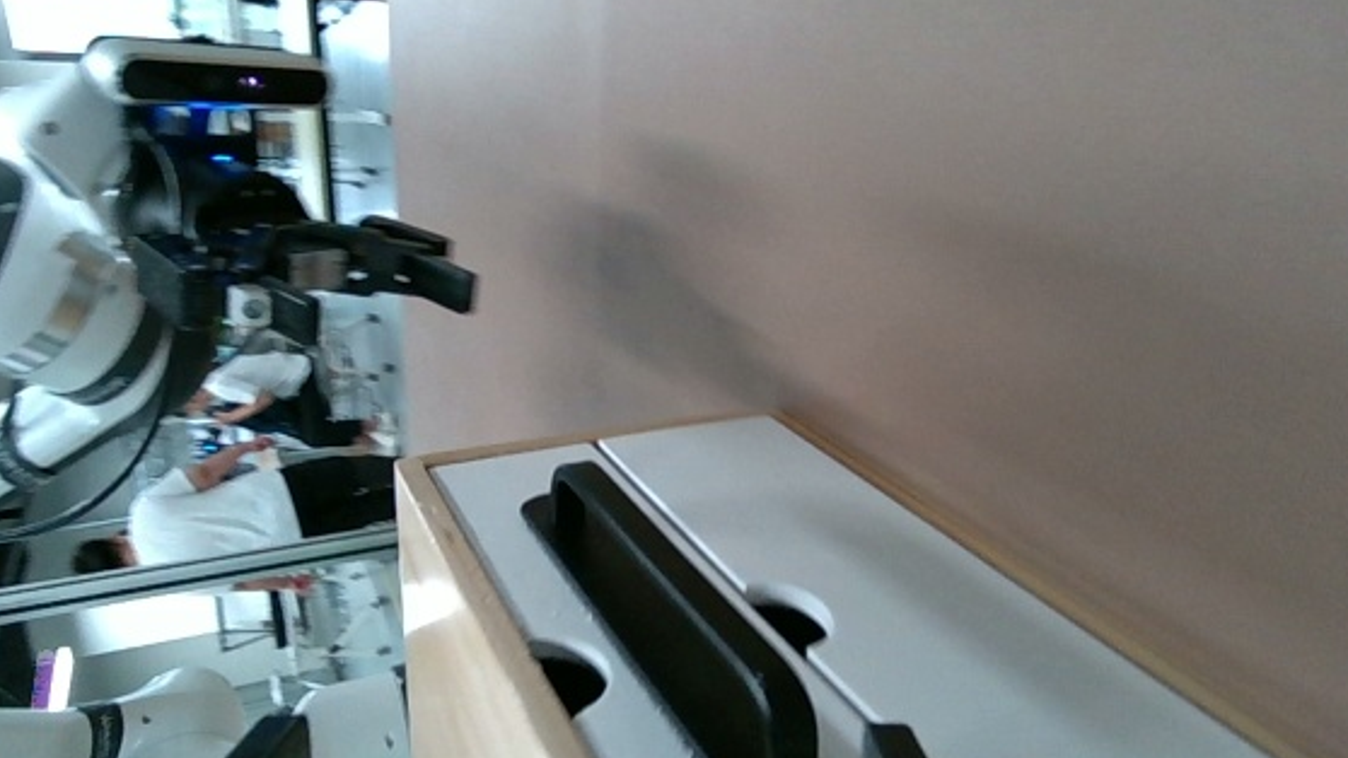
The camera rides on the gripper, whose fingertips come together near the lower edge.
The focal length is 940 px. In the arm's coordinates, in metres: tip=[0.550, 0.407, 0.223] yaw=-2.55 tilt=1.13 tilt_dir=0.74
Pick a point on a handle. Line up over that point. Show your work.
Handle: at (675, 626)
Spot straight below the gripper: (1318, 524)
Gap right in the picture ≈ -0.101 m
Gap up in the picture ≈ -0.042 m
Picture right, in the arm's axes = (cos(yaw), sin(yaw)) = (cos(-2.55), sin(-2.55)) = (-0.830, -0.558)
Picture up, in the arm's axes = (-sin(yaw), cos(yaw)) = (0.558, -0.830)
Move = gap right × picture right + gap up × picture up = -0.101 × (-0.830, -0.558) + (-0.042) × (0.558, -0.830) = (0.060, 0.091) m
Target = tip + move = (0.550, 0.407) + (0.060, 0.091) = (0.610, 0.498) m
Distance to move = √(0.060² + 0.091²) = 0.109 m
Lined up already (within 0.02 m)? 0.109 ≥ 0.02, so no
